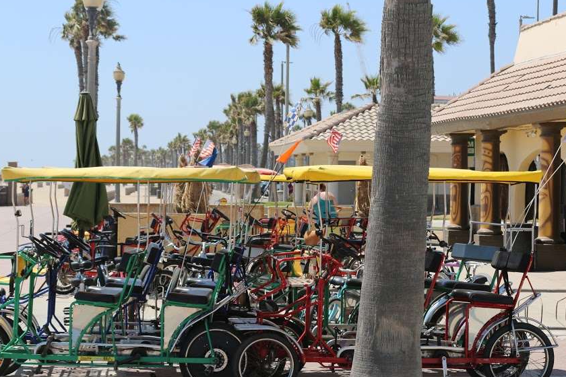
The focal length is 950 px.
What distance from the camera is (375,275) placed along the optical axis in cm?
608

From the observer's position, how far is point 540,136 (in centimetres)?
2116

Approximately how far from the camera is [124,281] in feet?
30.7

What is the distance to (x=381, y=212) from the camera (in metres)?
6.05

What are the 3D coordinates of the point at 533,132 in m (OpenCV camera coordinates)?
(5.90, -1.31, 22.19)

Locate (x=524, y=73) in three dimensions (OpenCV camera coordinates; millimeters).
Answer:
(6065, -2902, 23726)

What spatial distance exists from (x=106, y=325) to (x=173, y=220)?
12.1 m

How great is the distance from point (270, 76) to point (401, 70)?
48.7 m

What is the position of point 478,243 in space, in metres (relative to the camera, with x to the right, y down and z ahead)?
(4.84, 1.36, 23.36)

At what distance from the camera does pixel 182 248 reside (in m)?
18.4

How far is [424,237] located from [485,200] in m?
18.0

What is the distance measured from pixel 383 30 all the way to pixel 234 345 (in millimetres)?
3748

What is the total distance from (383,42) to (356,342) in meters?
1.97

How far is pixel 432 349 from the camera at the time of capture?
9.04 meters

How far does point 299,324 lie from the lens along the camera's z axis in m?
9.48

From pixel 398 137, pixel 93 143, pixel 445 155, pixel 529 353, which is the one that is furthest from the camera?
pixel 445 155

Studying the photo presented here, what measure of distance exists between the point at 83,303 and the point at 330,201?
418 inches

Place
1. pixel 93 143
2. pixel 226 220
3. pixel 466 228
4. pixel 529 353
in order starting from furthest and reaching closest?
pixel 466 228, pixel 226 220, pixel 93 143, pixel 529 353

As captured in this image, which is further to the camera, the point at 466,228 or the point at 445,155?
the point at 445,155

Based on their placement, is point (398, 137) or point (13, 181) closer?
point (398, 137)

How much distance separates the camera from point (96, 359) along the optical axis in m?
8.83

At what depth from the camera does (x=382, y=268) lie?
19.8ft

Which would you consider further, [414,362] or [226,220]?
[226,220]
